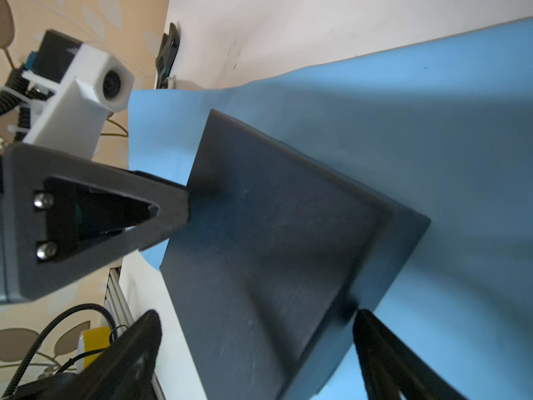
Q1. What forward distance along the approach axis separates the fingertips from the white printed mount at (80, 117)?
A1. around 0.116 meters

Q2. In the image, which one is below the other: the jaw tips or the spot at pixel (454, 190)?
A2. the jaw tips

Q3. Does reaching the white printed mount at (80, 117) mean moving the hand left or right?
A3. left

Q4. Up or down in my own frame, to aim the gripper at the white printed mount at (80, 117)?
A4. up

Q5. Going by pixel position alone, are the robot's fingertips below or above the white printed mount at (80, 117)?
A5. below

